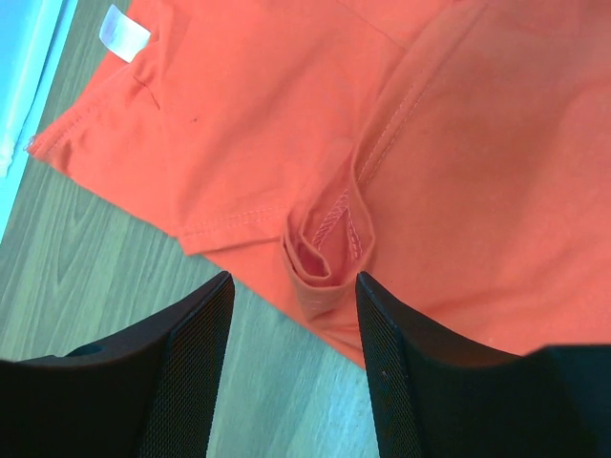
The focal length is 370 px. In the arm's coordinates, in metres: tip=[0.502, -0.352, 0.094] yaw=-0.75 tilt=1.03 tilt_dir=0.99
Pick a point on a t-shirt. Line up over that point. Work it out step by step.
T-shirt: at (418, 143)
Where the gripper would land: (311, 275)
Offset right in the picture ≈ 0.051 m
Offset up in the picture ≈ 0.065 m
Picture right, in the arm's axes = (cos(yaw), sin(yaw)) = (cos(-0.75), sin(-0.75)) = (0.732, -0.682)
Picture up, in the arm's axes = (-sin(yaw), cos(yaw)) = (0.682, 0.732)
Move = offset right × picture right + offset up × picture up = 0.051 × (0.732, -0.682) + 0.065 × (0.682, 0.732) = (0.082, 0.013) m
Goal = tip + move = (0.502, -0.352) + (0.082, 0.013) = (0.584, -0.339) m
Length of the move = √(0.082² + 0.013²) = 0.083 m
Lined up before moving (within 0.02 m)? 0.083 ≥ 0.02, so no
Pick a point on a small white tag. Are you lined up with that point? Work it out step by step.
Small white tag: at (124, 35)
Where the gripper would land: (311, 275)
Offset right in the picture ≈ -0.135 m
Offset up in the picture ≈ 0.163 m
Picture right, in the arm's axes = (cos(yaw), sin(yaw)) = (cos(-0.75), sin(-0.75)) = (0.732, -0.682)
Picture up, in the arm's axes = (-sin(yaw), cos(yaw)) = (0.682, 0.732)
Move = offset right × picture right + offset up × picture up = -0.135 × (0.732, -0.682) + 0.163 × (0.682, 0.732) = (0.012, 0.211) m
Goal = tip + move = (0.502, -0.352) + (0.012, 0.211) = (0.514, -0.141) m
Length of the move = √(0.012² + 0.211²) = 0.211 m
Lined up (within 0.02 m)? 0.211 ≥ 0.02, so no
